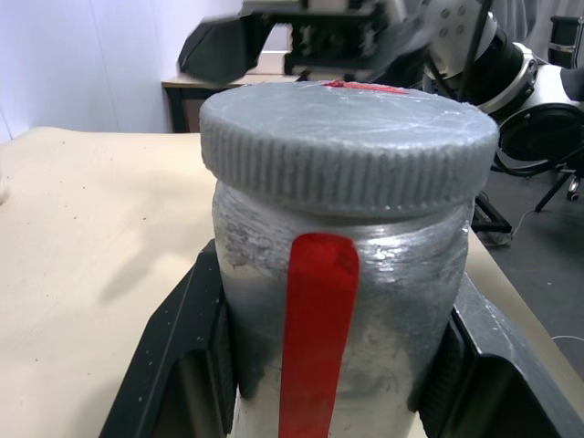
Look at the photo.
[request] Please tell me the depth of point <270, 401> as seen from the camera. Use cm.
[reply] Around 7 cm.
[request] Please tell me the depth of point <474, 318> as seen from the camera. Use cm.
[reply] Around 6 cm.
[request] Please tell me the depth of point <85, 304> as seen from the camera. Use cm.
[reply] Around 32 cm.
[request] Please tell me the depth of point <14, 246> as seen from the camera. Use cm.
[reply] Around 40 cm.
[request] Please tell me the depth of point <204, 297> as seen from the camera. Use cm.
[reply] Around 7 cm.
[request] Please tell me the depth of point <21, 319> as seen from the camera. Use cm.
[reply] Around 30 cm.
